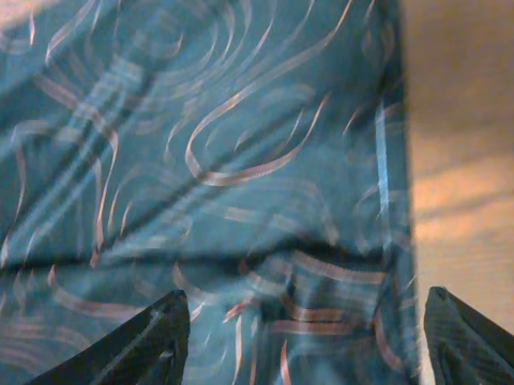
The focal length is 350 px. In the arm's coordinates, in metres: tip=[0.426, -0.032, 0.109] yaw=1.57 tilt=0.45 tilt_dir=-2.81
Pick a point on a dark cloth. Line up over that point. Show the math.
Dark cloth: at (184, 123)
Spot straight below the gripper: (335, 248)
Offset right in the image ≈ -0.098 m
Offset up in the image ≈ 0.079 m
Image right, in the arm's axes = (cos(yaw), sin(yaw)) = (cos(1.57), sin(1.57)) = (0.001, 1.000)
Image up, in the arm's axes = (-sin(yaw), cos(yaw)) = (-1.000, 0.001)
Move = offset right × image right + offset up × image up = -0.098 × (0.001, 1.000) + 0.079 × (-1.000, 0.001) = (-0.079, -0.098) m
New position = tip + move = (0.426, -0.032) + (-0.079, -0.098) = (0.347, -0.130) m
Distance to move = √((-0.079)² + (-0.098)²) = 0.126 m
Lined up before moving (within 0.02 m)? 0.126 ≥ 0.02, so no
